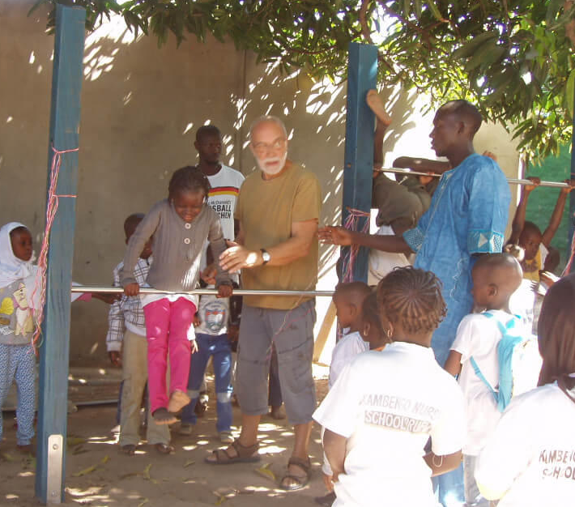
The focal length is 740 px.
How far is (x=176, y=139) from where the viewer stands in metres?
6.75

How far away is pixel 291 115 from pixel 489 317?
442 centimetres

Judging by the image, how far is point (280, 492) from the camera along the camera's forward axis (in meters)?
4.05

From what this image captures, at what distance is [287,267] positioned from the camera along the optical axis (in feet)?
13.5

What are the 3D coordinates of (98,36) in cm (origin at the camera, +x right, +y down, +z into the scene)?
(-165, -189, 642)

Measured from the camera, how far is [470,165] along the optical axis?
331 cm

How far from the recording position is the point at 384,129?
13.8ft

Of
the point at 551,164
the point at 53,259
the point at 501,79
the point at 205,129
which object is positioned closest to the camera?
the point at 53,259

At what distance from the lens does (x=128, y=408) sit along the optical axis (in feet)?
15.2

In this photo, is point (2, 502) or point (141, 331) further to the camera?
point (141, 331)

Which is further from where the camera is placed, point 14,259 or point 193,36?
point 193,36

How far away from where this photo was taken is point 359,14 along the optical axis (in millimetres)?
5371

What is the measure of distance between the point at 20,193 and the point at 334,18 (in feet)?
9.95

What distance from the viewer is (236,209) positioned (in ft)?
14.2

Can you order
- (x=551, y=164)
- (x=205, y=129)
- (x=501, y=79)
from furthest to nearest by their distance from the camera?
(x=551, y=164) → (x=205, y=129) → (x=501, y=79)

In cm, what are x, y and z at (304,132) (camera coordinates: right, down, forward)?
(17, -119, 729)

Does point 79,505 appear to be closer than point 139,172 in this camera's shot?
Yes

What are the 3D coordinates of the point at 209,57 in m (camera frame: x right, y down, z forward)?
(-0.72, -1.82, 6.85)

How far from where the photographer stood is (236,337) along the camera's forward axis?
567 cm

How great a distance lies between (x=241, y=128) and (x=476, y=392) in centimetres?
431

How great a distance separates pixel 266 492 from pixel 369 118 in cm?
209

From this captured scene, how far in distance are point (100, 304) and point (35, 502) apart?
3.05 meters

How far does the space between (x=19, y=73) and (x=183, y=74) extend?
1417 mm
